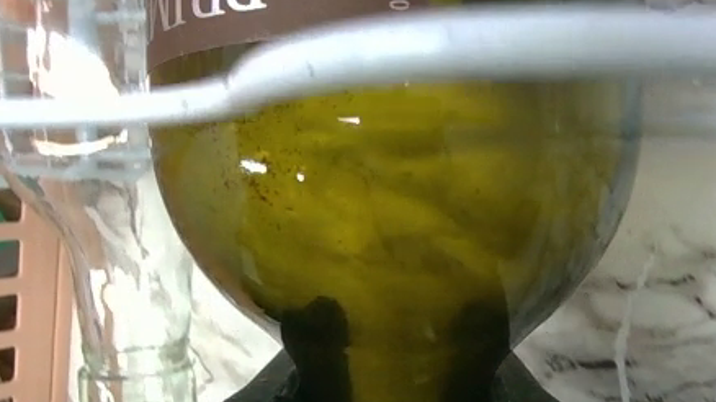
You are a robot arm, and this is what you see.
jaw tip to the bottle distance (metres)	0.071
